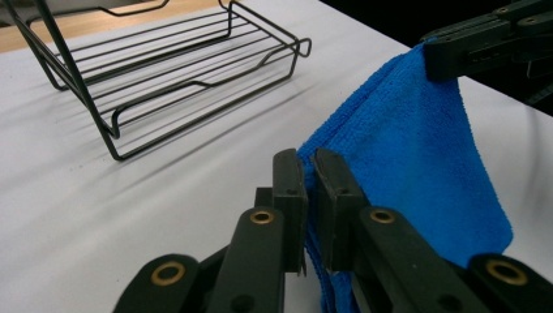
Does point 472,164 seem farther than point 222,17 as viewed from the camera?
No

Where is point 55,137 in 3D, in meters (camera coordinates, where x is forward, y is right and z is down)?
(0.217, -0.171, -0.015)

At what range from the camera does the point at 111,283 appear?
15.8 cm

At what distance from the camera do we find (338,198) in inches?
2.55

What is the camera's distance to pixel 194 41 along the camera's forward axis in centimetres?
33.9

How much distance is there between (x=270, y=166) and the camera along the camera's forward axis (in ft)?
0.756

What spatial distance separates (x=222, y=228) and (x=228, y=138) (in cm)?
8.3

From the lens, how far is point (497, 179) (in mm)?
257

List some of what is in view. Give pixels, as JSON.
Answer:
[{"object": "blue cloth", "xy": [419, 162]}]

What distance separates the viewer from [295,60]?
29.9 centimetres

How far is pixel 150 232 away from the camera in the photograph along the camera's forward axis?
0.592 ft

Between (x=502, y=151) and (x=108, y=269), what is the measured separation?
1.162 feet

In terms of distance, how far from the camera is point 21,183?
189 mm

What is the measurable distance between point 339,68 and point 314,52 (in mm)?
41

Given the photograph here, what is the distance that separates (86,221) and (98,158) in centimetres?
5.2

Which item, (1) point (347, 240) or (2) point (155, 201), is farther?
(2) point (155, 201)

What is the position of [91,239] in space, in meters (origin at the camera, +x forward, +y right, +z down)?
(0.172, -0.114, 0.051)

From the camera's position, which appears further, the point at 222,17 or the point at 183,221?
the point at 222,17
